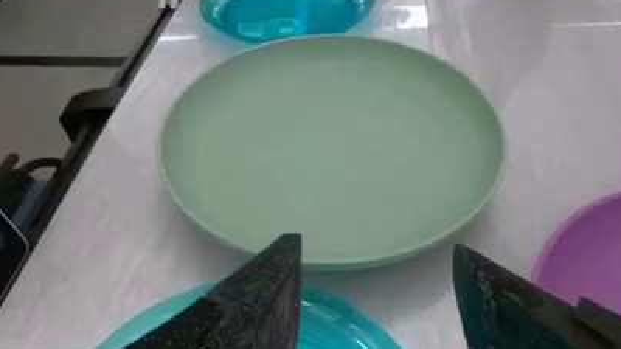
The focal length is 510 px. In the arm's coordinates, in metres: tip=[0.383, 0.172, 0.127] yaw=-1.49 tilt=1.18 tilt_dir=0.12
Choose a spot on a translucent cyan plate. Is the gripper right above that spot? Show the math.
Translucent cyan plate: pixel (280, 0)
Going straight down, the gripper lands: below the picture
Gap right in the picture ≈ -0.064 m
Gap up in the picture ≈ 0.375 m
Picture right, in the arm's axes = (cos(yaw), sin(yaw)) = (cos(-1.49), sin(-1.49)) = (0.081, -0.997)
Picture up, in the arm's axes = (-sin(yaw), cos(yaw)) = (0.997, 0.081)
Move = gap right × picture right + gap up × picture up = -0.064 × (0.081, -0.997) + 0.375 × (0.997, 0.081) = (0.369, 0.094) m
New position = tip + move = (0.383, 0.172) + (0.369, 0.094) = (0.752, 0.266) m
Length of the move = √(0.369² + 0.094²) = 0.381 m
Lined up (within 0.02 m)? 0.381 ≥ 0.02, so no
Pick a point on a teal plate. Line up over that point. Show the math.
Teal plate: pixel (331, 138)
Going straight down, the gripper lands: below the picture
Gap right in the picture ≈ -0.018 m
Gap up in the picture ≈ 0.181 m
Picture right, in the arm's axes = (cos(yaw), sin(yaw)) = (cos(-1.49), sin(-1.49)) = (0.081, -0.997)
Picture up, in the arm's axes = (-sin(yaw), cos(yaw)) = (0.997, 0.081)
Move = gap right × picture right + gap up × picture up = -0.018 × (0.081, -0.997) + 0.181 × (0.997, 0.081) = (0.179, 0.033) m
New position = tip + move = (0.383, 0.172) + (0.179, 0.033) = (0.562, 0.205) m
Length of the move = √(0.179² + 0.033²) = 0.182 m
Lined up before the move (within 0.02 m)? 0.182 ≥ 0.02, so no
